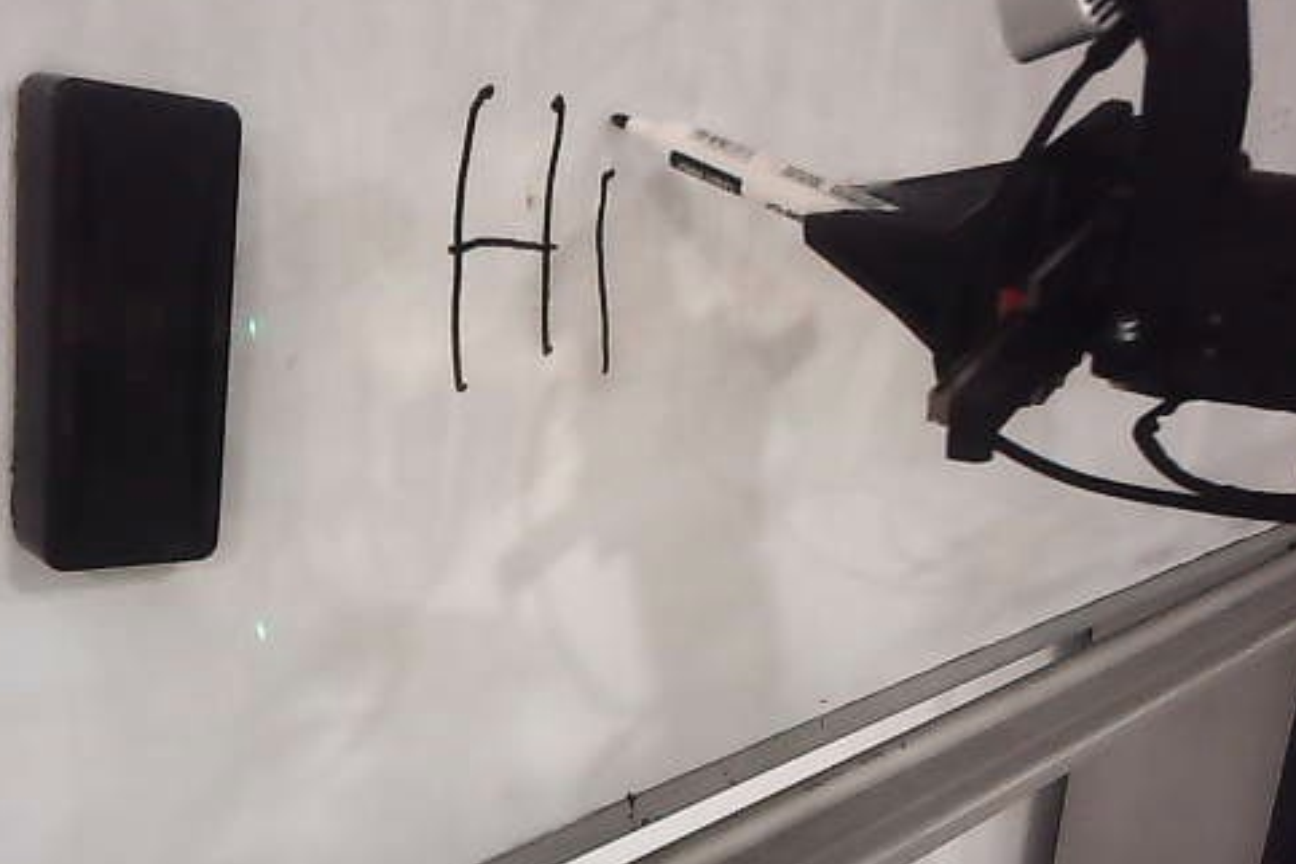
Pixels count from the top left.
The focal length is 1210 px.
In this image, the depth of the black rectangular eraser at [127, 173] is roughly 30.7 cm.
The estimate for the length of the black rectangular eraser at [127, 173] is 12.4 cm.
